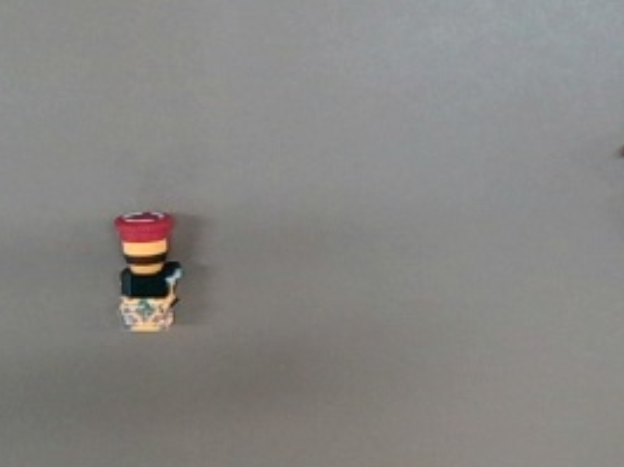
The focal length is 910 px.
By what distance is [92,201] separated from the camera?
0.639 m

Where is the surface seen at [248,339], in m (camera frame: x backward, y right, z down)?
(-0.644, -0.043, 0.075)

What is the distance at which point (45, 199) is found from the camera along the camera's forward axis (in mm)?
642

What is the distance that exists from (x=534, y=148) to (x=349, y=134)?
0.413 ft

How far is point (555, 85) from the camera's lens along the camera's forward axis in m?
0.598

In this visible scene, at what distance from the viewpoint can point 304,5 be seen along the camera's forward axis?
605 millimetres

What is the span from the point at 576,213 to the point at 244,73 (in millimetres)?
245

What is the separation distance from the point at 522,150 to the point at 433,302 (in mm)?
121

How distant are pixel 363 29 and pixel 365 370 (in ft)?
0.774

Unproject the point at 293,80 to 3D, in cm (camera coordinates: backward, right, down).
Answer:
(-61.4, -1.2, -10.3)

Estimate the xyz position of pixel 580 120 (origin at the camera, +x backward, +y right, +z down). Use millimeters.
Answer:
(-600, 182, -77)

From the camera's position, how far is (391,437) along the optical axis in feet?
2.120

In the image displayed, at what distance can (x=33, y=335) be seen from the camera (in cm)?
65.8

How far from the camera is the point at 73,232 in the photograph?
644 millimetres

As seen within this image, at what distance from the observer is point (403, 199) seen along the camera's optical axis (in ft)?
2.031

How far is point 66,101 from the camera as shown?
0.630m

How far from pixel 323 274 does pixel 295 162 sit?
80mm

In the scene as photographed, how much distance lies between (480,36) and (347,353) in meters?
0.237
